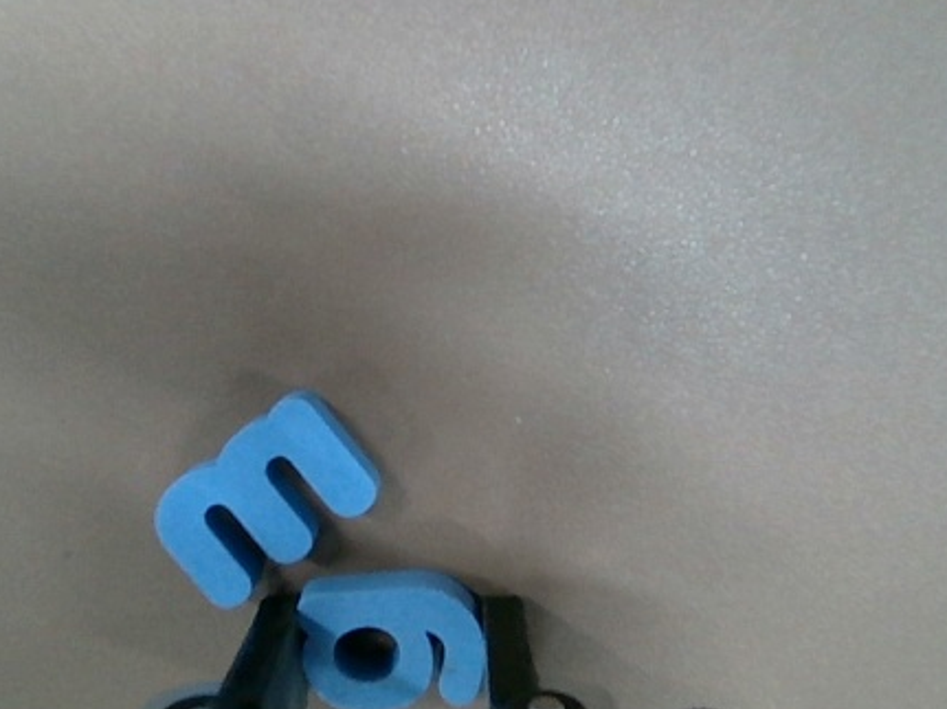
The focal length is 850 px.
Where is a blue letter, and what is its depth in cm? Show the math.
Pixel: (240, 484)
Edge pixels: (179, 562), (348, 437)
Size in pixels = √((348 − 179)² + (562 − 437)²) = 210 px
Real size ≈ 3.7 cm
Depth = focal length × real size / size in pixels = 850 × 3.7 / 210 = 15.0 cm
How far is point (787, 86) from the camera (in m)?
0.143
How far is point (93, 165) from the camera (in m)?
0.147
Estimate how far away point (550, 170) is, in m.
0.146
